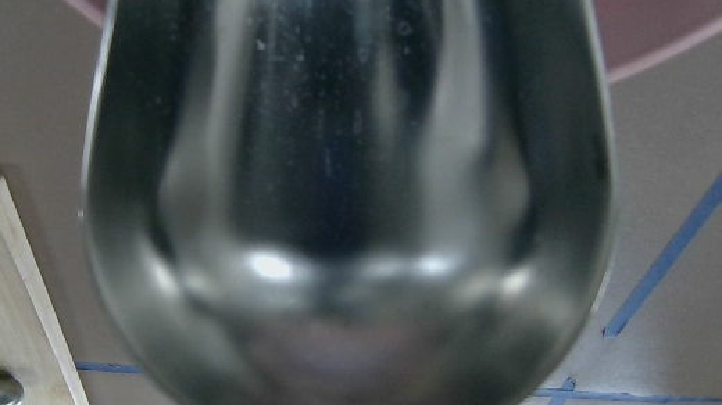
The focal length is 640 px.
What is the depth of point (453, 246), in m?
0.103
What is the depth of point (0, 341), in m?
0.389
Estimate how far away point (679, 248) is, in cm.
33.0
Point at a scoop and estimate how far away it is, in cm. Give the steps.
Pixel: (347, 183)
Endpoints: (88, 238), (613, 238)
Apparent size = 613 − 88 = 525 px
True size ≈ 8.9 cm
Depth = focal length × true size ÷ apparent size = 640 × 8.9 ÷ 525 = 10.8 cm
